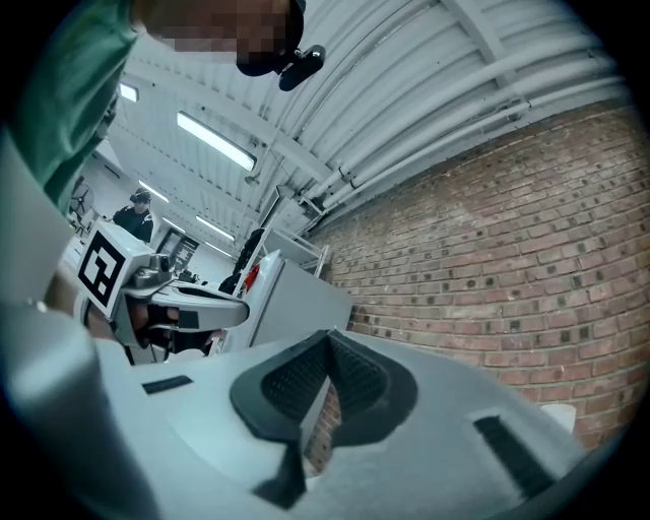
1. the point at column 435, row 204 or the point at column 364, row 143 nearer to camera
The point at column 435, row 204.
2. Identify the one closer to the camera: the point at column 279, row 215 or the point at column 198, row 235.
The point at column 279, row 215.
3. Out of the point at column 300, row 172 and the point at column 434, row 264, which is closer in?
The point at column 434, row 264.
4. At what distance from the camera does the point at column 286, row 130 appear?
1.42 meters.
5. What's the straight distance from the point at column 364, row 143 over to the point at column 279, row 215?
1.63 meters.
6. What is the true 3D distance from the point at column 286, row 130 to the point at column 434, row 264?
1.90 meters.
